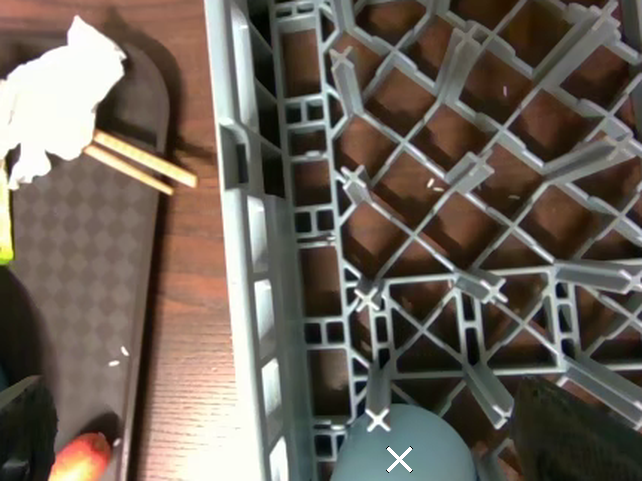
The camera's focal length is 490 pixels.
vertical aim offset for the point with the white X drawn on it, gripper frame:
Down: 0.108 m
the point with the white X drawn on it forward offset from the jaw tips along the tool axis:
0.085 m
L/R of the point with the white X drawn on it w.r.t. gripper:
Right
